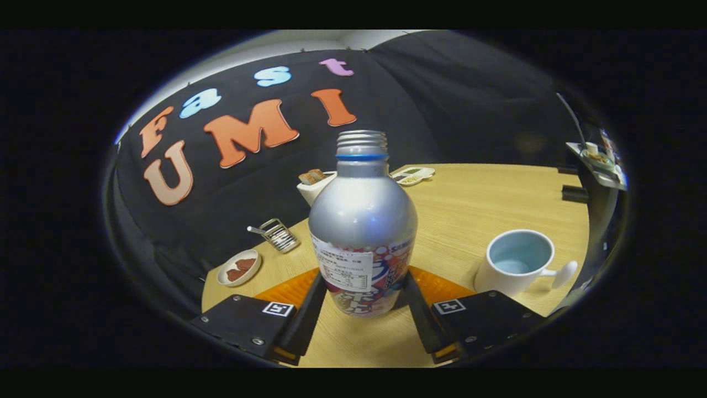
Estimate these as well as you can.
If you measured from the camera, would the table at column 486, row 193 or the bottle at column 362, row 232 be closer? bottle
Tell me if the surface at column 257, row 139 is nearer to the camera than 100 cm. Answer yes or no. Yes.
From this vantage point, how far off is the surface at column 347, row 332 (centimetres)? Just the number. 17.5
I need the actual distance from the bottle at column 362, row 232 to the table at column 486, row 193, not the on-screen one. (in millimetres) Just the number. 337
